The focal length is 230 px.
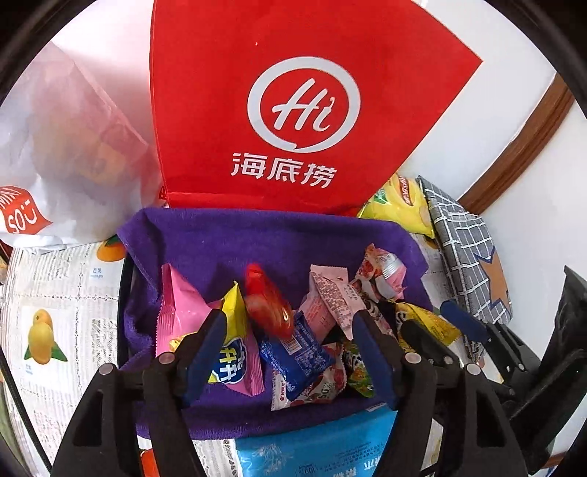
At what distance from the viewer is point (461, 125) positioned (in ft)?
0.912

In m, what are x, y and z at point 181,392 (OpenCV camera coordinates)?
(-0.038, 0.048, 0.061)

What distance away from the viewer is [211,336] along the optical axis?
0.093 m

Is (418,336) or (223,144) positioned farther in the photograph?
(223,144)

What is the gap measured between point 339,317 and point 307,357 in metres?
0.046

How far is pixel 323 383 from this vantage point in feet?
0.583

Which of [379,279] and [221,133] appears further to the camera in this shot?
[379,279]

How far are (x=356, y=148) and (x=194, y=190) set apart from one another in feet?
0.511

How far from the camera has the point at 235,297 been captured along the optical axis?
0.492 feet

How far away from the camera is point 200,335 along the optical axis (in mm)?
90

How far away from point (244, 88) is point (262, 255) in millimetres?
168

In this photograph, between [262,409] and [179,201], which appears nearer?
[262,409]

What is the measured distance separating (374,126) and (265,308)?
0.169 metres

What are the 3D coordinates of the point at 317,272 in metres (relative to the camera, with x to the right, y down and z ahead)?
(0.027, 0.017, 0.217)

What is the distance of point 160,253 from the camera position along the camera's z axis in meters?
0.205

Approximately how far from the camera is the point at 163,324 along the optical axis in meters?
0.143

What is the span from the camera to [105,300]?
0.170m

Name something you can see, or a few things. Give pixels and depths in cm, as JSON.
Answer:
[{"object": "purple cloth", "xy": [257, 239], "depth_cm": 24.7}, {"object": "blurred red snack packet", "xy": [270, 306], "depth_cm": 16.4}]
